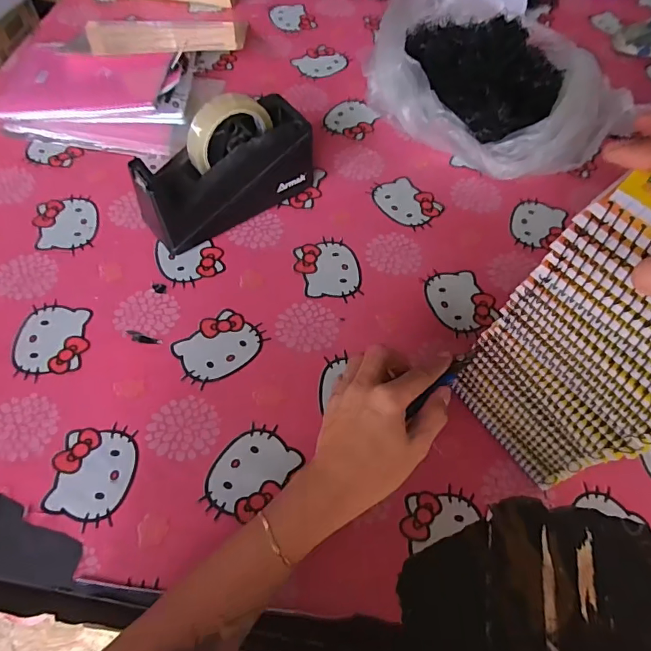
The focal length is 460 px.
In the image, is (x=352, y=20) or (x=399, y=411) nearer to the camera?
(x=399, y=411)

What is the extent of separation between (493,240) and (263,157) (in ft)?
0.959

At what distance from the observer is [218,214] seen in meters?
0.546

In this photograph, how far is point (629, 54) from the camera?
773mm

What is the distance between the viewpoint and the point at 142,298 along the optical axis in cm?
52.1

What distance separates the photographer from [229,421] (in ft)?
1.475

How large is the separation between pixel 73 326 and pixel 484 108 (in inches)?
22.56

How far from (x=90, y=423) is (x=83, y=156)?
38.3 cm

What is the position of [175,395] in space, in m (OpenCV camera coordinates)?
(-0.148, 0.070, 0.463)

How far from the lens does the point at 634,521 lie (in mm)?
406

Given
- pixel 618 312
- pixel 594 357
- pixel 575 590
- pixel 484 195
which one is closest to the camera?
pixel 618 312

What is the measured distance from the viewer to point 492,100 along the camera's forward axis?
2.020ft

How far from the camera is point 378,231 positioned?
1.891 ft

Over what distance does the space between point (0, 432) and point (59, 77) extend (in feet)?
1.756

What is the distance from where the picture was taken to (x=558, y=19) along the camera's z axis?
0.832 metres

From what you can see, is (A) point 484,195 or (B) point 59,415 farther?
(A) point 484,195

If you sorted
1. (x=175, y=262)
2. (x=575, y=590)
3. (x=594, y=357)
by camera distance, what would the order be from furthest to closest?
(x=175, y=262)
(x=575, y=590)
(x=594, y=357)

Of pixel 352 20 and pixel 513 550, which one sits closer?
pixel 513 550

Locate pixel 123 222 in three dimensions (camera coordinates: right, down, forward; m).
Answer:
(-0.246, -0.125, 0.579)

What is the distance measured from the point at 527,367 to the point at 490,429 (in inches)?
4.42

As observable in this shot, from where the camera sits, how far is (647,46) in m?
0.760

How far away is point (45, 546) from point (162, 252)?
0.317m

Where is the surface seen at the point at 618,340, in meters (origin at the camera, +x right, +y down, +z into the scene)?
(0.170, 0.009, 0.261)
